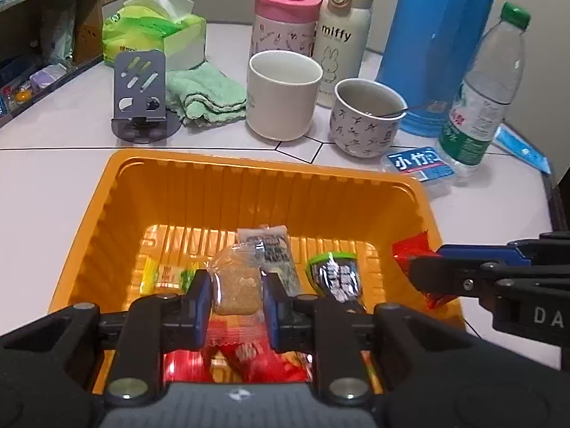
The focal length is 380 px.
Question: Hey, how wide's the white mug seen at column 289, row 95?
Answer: Close to 7.8 centimetres.

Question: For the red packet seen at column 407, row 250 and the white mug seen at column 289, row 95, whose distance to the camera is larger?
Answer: I'd go with the white mug.

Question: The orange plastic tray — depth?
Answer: Somewhere near 33.4 centimetres.

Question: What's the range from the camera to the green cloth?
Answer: 44.2 centimetres or so.

